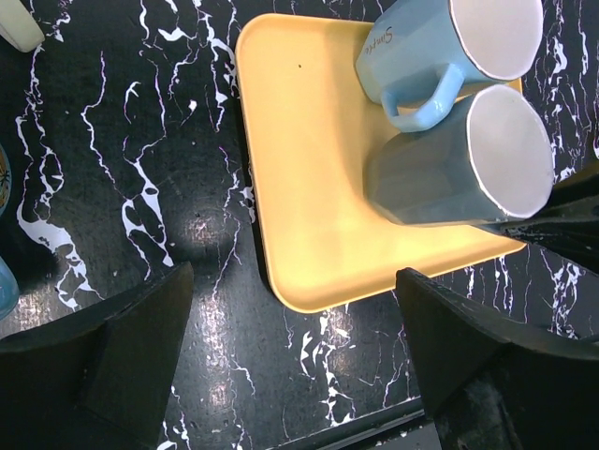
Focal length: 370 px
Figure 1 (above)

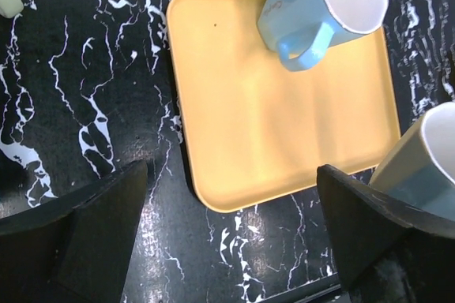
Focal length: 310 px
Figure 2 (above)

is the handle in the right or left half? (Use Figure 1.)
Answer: Right.
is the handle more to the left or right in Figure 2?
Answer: Right.
